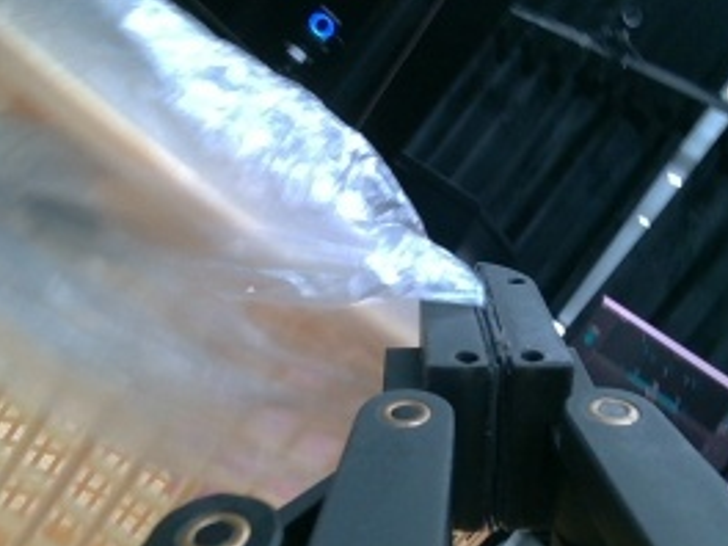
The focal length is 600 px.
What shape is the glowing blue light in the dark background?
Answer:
A ring
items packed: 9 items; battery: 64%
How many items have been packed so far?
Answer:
So far, 9 items have been packed.
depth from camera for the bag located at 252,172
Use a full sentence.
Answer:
The camera sees the bag located at 252,172 at a depth of 0.4 ft.
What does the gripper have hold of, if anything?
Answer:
It is pinching the corner of a clear, shiny plastic bag or wrapper.
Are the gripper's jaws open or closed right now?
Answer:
Nearly or fully closed
